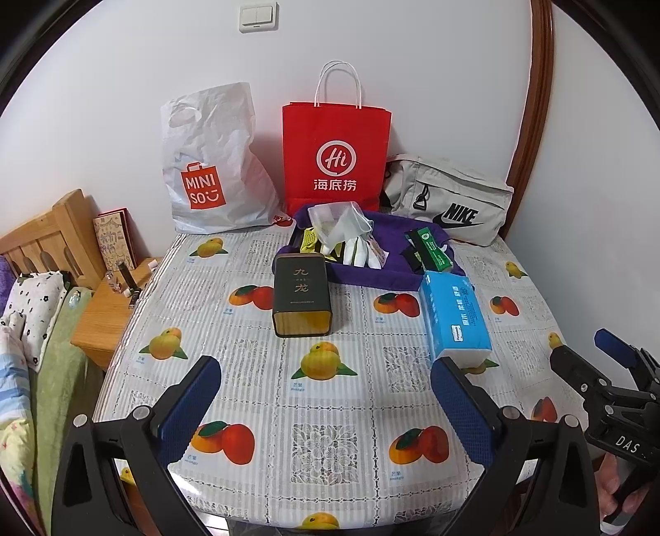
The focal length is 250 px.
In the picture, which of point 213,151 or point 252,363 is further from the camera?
point 213,151

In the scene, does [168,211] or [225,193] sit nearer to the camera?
[225,193]

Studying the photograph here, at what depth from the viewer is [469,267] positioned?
51.4cm

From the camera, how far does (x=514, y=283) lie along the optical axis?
0.491 meters

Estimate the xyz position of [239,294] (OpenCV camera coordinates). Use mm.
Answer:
(-151, 14, 421)

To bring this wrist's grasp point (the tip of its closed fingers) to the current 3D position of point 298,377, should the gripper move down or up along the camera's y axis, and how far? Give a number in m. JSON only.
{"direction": "down", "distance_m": 0.087}

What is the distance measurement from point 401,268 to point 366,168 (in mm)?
237

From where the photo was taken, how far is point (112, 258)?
0.655 m

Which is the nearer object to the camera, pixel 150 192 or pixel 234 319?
pixel 234 319

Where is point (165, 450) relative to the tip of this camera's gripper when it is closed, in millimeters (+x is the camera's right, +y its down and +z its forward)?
(-51, 17, -75)

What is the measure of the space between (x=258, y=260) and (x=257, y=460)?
1.176ft

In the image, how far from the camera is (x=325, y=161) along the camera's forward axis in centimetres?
50.3

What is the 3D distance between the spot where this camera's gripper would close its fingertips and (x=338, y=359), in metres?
0.229

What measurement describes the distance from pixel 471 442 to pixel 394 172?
2.005 feet

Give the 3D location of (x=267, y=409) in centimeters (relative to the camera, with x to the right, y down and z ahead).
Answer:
(-7.4, 15.5, 28.8)

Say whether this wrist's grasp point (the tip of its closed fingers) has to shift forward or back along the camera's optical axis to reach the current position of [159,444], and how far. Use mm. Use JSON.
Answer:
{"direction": "back", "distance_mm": 76}

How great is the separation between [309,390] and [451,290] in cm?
26.4

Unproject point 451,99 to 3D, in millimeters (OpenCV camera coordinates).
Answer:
(339, -504, 482)

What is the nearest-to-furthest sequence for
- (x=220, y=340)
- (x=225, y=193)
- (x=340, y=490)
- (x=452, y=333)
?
1. (x=340, y=490)
2. (x=452, y=333)
3. (x=220, y=340)
4. (x=225, y=193)

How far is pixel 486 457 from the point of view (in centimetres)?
5.6

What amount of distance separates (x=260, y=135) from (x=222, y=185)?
21.9cm

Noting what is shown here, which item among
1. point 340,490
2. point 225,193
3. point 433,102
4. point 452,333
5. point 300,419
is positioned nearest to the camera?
point 340,490

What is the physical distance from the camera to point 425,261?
1.515 feet

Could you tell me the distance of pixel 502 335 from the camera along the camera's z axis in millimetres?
384

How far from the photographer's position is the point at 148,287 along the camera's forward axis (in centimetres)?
41.7

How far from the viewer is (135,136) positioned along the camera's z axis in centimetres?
46.3

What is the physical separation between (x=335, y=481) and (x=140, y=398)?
286mm
